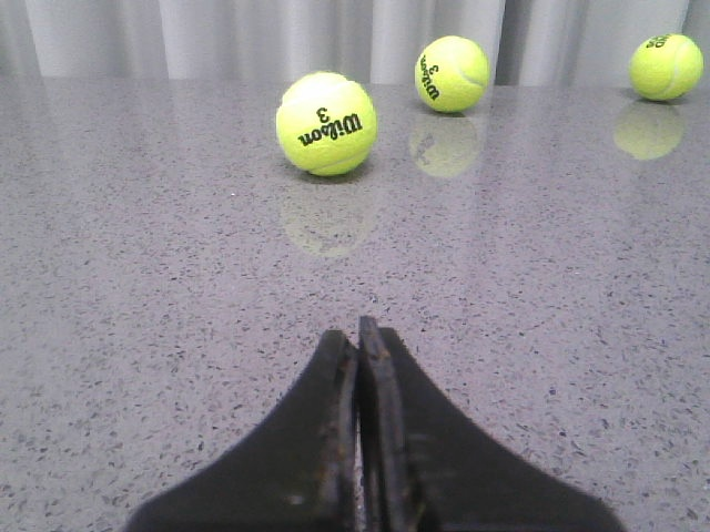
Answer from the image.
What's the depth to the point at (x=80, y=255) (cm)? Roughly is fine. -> Approximately 28 cm.
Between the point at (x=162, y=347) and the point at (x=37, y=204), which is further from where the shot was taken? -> The point at (x=37, y=204).
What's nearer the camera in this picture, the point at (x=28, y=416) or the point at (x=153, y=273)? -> The point at (x=28, y=416).
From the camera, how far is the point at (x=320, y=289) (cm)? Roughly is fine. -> Approximately 26 cm.
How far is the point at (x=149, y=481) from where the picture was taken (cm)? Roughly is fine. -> Approximately 17 cm.
